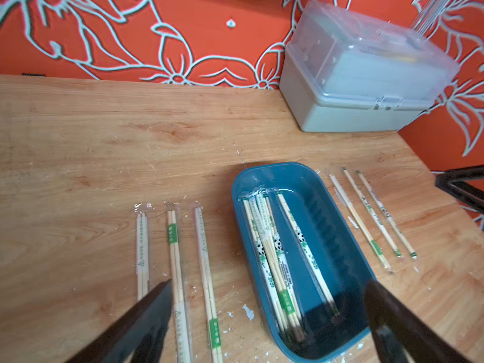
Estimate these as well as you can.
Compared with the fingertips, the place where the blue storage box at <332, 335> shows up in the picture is lower.
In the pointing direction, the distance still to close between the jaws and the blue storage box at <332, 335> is 9 cm.
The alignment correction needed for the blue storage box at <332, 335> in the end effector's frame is 9 cm right and 22 cm down.
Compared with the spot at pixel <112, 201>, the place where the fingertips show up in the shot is lower.
